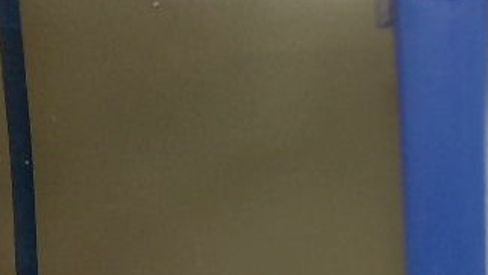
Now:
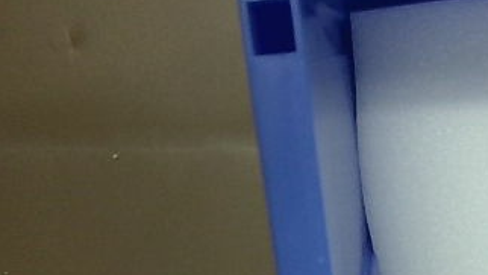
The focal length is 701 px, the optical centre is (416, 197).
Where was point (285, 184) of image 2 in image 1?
moved
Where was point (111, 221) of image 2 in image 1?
[151, 68]
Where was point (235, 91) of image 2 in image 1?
out of view
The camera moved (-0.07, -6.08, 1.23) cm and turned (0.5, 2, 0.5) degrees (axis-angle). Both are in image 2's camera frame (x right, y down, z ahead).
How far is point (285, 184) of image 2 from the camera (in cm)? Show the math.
Match in image 1: it moved, so can't triangulate
Depth by eye ≈ 13.8 cm
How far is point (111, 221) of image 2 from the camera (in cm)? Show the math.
Match in image 1: (151, 68)
Lens distortion: small
Corrected for the turn = (151, 68) rotated by (-0.5, -2, -0.5) degrees = (122, 75)
Shift in y = 75 - 221 = -146 px
Pixels from centre = 75 - 197 = -122 px
Depth = (focal length × move down - pixels from centre × move ahead) / shift = (701 × (-6.08) - (-122) × 1.23) / (-146) = (-4262.08 - (-150.06)) / (-146) = -4112.02 / (-146) = 28.2 cm
